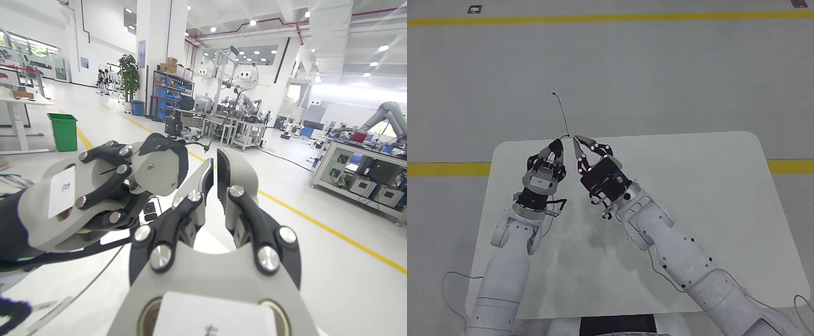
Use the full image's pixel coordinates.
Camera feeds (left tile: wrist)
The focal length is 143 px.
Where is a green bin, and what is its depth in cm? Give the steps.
Pixel: (62, 132)
Endpoints: (62, 114), (62, 152)
Span in pixels = 152 - 114 = 38 px
Real span ≈ 52.3 cm
Distance = focal length × real span / span in pixels = 143 × 52.3 / 38 = 196.8 cm
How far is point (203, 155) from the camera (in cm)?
303.6
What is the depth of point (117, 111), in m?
4.660
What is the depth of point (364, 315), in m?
0.946
